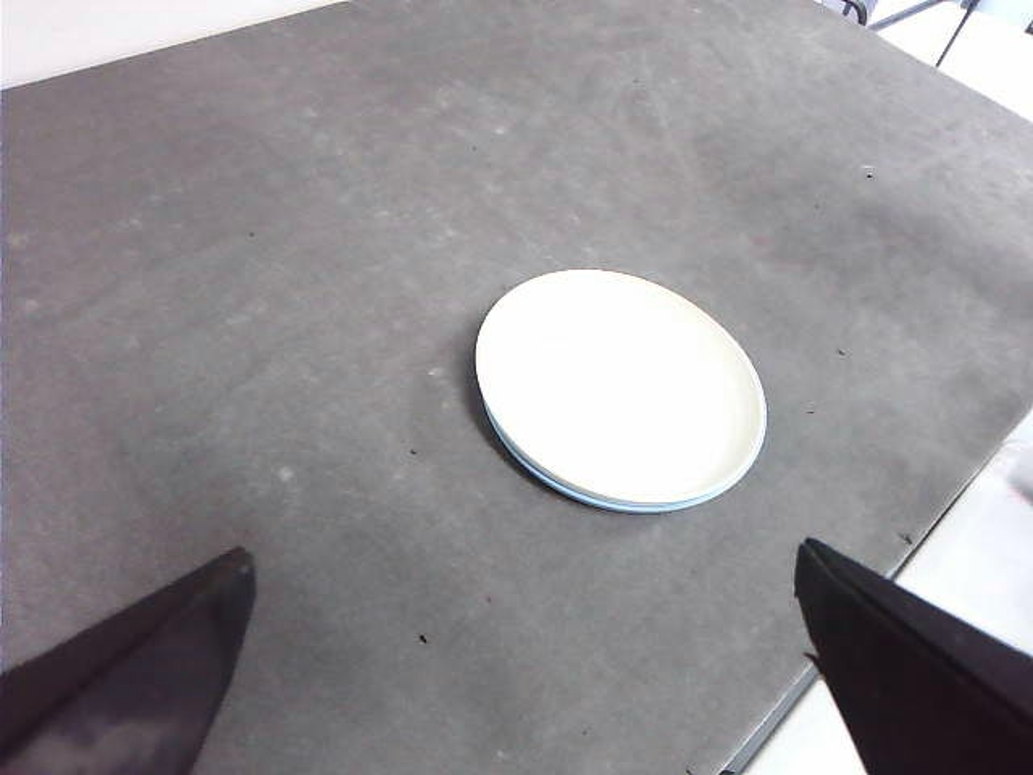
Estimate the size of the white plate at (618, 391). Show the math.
Physical span ≈ 20.4 cm
Opposite edges: (482, 324), (752, 459)
Span in the image = sqrt((752 - 482)^2 + (459 - 324)^2) = 302 px
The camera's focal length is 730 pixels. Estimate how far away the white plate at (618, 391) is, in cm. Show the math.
Distance = focal length * physical span / span in the image = 730 * 20.4 / 302 = 49.3 cm
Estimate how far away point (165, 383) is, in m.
0.488
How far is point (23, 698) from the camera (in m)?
0.078
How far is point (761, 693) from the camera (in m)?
0.414
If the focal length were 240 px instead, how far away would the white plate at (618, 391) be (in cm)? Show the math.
Distance = focal length * physical span / span in the image = 240 * 20.4 / 302 = 16.2 cm
